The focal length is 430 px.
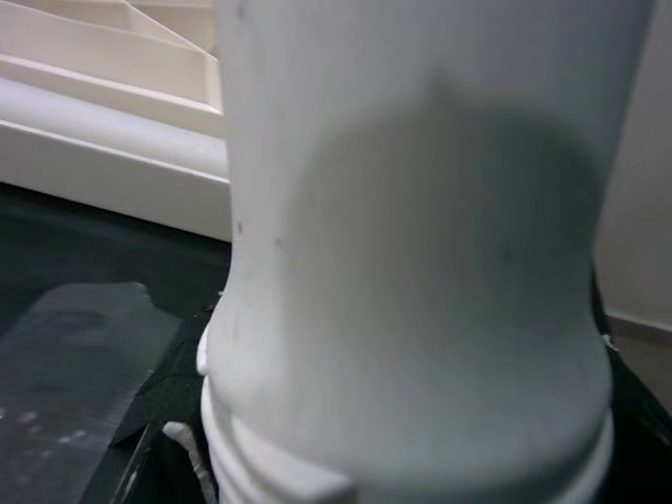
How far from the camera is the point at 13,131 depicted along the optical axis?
0.20 metres

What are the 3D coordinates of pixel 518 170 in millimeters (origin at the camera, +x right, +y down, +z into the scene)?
(20, -9, 49)

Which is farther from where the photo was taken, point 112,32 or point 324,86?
point 112,32

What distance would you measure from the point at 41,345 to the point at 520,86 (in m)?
0.19

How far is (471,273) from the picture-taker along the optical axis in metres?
0.05

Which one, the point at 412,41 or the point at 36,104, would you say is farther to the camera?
the point at 36,104

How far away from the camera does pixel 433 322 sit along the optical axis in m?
0.05

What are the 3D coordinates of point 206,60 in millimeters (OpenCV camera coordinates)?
(-89, -122, 272)

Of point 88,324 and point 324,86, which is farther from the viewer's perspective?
point 88,324

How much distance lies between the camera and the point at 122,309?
18.3 cm

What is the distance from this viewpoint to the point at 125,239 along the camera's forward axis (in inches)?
8.26

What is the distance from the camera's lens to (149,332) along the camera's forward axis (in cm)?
17.7

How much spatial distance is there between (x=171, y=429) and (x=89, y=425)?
0.383 ft

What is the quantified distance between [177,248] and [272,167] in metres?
0.17

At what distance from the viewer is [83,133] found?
7.89 inches

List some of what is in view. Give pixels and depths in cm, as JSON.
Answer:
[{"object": "leg", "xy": [420, 261], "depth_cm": 4.9}]

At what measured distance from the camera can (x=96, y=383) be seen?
16.0 centimetres

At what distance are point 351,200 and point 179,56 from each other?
27.9 cm
